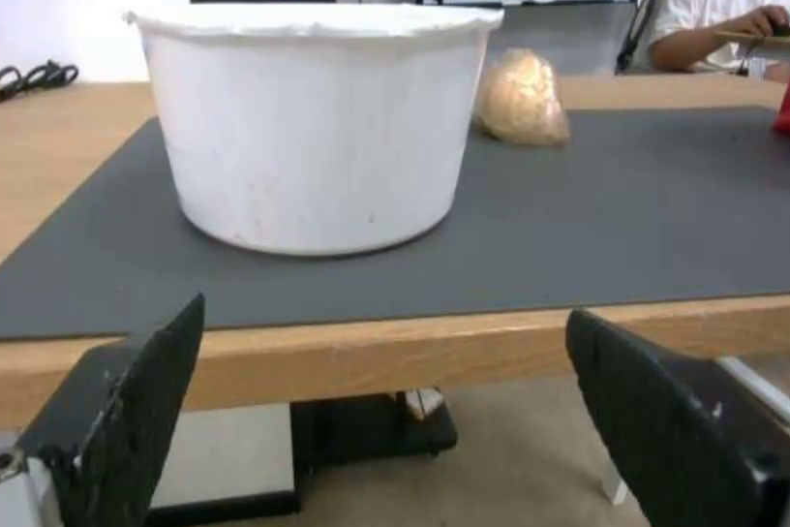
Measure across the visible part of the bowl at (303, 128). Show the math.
Real size ≈ 18.5 cm
Opposite edges: (161, 125), (467, 133)
Size in the image = √((467 − 161)² + (133 − 125)²) = 306 px
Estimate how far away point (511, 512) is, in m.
1.178
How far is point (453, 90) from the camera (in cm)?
26.6
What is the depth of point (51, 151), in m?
0.455
